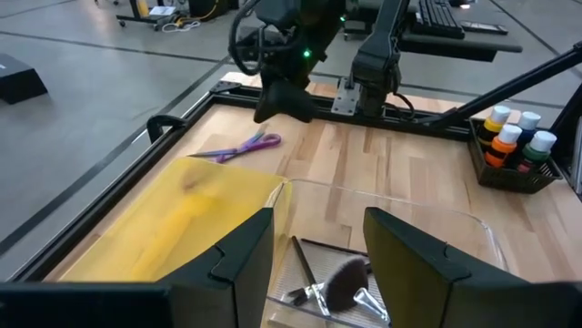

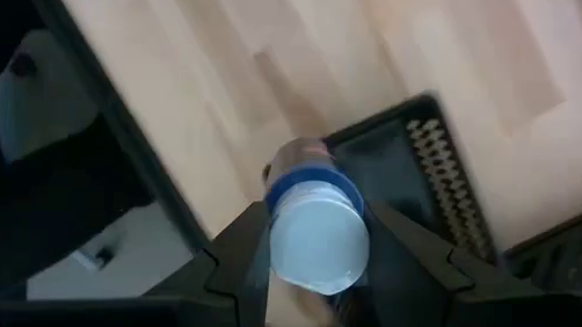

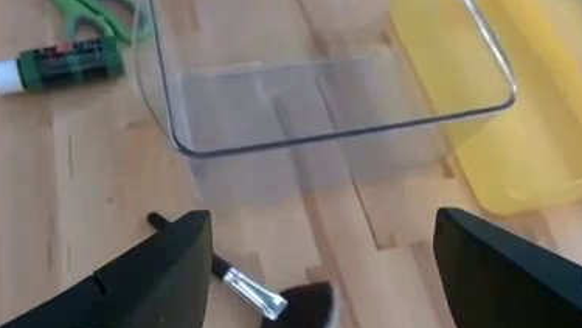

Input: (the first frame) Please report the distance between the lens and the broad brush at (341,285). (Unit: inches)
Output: Looks like 14.3 inches.
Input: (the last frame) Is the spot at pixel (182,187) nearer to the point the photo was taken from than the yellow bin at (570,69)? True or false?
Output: true
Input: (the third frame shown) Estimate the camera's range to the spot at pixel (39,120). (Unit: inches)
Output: Maybe 15.7 inches.
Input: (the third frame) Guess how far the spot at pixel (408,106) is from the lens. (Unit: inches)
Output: It's roughly 17.8 inches from the lens.
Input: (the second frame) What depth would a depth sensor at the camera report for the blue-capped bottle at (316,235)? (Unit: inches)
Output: 3.8 inches.
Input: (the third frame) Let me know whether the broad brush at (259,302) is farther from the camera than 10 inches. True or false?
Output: true
